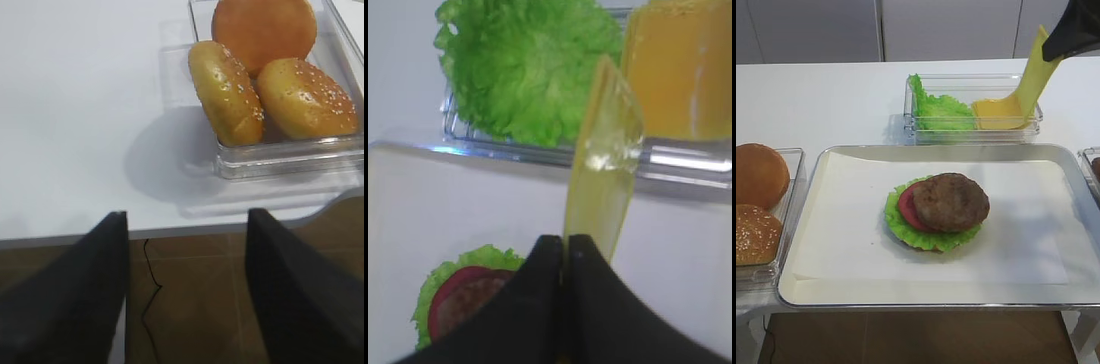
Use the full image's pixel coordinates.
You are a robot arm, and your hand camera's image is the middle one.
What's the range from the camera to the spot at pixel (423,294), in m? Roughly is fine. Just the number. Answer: 0.34
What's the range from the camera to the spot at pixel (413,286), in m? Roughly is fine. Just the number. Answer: 0.38
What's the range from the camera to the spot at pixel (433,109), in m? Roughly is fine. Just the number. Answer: 0.40
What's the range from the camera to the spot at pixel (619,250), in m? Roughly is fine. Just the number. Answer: 0.30
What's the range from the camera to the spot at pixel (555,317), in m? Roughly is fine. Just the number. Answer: 0.09
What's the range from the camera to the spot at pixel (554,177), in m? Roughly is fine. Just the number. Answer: 0.33
